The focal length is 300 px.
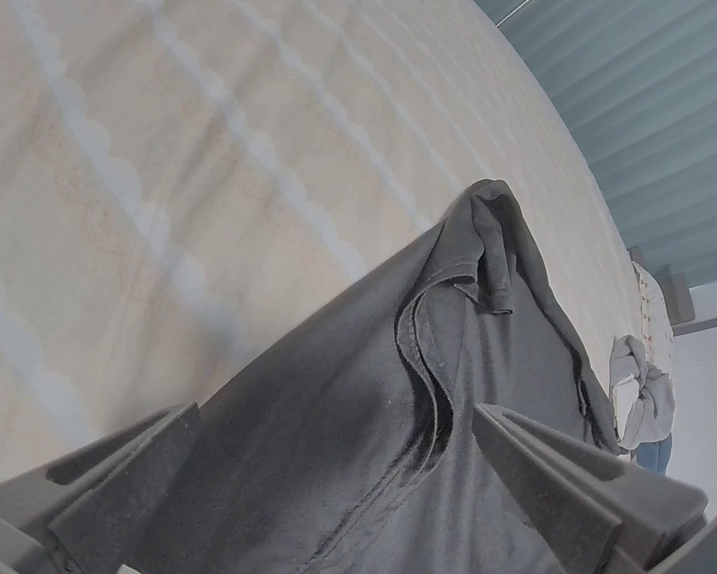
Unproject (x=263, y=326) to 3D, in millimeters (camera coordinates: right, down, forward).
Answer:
(-43, 19, 132)

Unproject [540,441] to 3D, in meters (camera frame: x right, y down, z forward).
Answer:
(0.048, 0.041, 0.068)

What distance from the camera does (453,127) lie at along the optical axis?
28.8cm

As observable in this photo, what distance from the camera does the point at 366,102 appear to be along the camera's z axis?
0.214m

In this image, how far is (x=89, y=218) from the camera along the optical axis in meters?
0.093

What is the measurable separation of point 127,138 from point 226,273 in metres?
0.085

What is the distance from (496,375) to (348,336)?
14.3cm

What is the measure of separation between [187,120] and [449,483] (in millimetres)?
266

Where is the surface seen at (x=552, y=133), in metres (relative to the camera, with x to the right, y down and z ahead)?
(0.503, -0.381, 0.631)

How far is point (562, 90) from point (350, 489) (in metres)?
1.604

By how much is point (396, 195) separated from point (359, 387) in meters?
0.132

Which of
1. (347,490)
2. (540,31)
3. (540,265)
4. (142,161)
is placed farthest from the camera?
(540,31)

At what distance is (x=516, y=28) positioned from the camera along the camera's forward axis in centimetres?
94.4

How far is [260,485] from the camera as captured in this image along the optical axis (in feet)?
0.365

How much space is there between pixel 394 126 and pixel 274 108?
0.107 meters

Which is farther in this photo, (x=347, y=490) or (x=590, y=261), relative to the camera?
(x=590, y=261)

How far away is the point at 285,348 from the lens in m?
0.134

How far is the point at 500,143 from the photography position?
1.177 ft

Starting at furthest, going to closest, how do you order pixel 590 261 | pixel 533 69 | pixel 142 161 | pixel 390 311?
pixel 533 69 > pixel 590 261 > pixel 390 311 > pixel 142 161

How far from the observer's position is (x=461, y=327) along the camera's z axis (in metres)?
0.211

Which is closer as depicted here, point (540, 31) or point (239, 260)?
point (239, 260)

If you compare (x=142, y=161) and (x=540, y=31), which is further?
(x=540, y=31)

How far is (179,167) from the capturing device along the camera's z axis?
0.122 m
